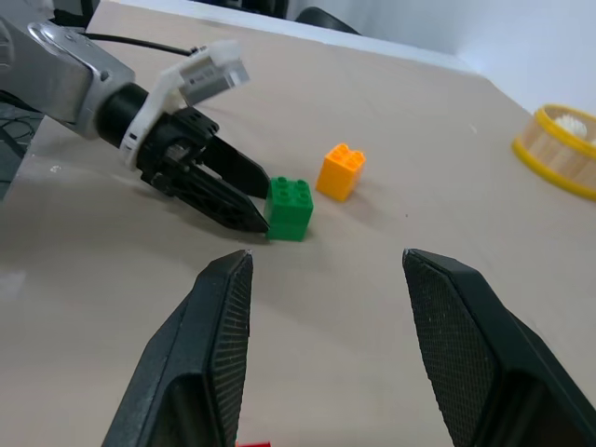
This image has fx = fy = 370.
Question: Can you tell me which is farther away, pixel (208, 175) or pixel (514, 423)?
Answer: Pixel (208, 175).

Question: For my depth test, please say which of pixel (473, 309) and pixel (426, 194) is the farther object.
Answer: Pixel (426, 194).

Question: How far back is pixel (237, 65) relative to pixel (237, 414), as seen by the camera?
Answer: 6.8 in.

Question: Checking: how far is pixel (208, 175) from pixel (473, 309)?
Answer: 8.4 in.

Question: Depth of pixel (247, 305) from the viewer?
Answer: 3.5 in.

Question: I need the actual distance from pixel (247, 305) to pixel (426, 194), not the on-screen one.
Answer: 13.3 in.

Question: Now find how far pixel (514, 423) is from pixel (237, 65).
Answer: 9.6 in.

